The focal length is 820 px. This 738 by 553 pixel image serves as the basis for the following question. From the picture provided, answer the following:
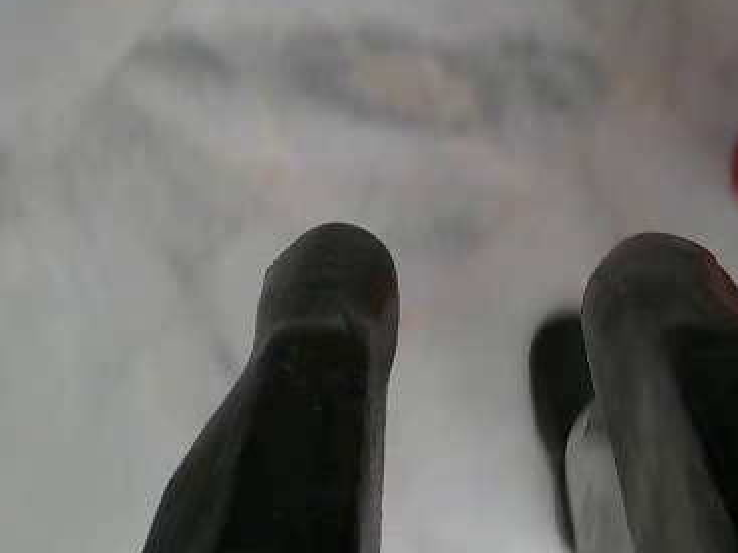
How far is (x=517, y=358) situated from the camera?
0.620 metres

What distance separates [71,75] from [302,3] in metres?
0.193

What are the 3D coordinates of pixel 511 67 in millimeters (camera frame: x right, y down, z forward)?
(110, -159, 607)

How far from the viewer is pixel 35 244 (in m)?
0.670

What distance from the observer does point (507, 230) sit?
2.019 feet

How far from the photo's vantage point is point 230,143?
641mm

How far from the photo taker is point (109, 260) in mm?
662

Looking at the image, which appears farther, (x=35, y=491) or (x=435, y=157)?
(x=35, y=491)

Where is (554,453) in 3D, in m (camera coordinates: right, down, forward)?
(0.141, 0.134, 0.612)

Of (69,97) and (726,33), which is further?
(69,97)

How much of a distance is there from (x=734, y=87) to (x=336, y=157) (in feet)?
1.010

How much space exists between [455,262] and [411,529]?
21.1cm

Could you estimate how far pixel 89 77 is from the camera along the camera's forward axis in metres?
0.654

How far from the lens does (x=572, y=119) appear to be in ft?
1.980

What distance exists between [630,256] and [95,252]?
0.615m

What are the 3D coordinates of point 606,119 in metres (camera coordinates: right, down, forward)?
(0.181, -0.119, 0.600)

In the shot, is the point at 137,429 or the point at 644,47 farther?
the point at 137,429

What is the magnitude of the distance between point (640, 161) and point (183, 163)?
353 mm

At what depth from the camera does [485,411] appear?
2.055 feet

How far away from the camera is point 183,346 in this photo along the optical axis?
2.159ft

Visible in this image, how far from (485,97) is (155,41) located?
26.2cm
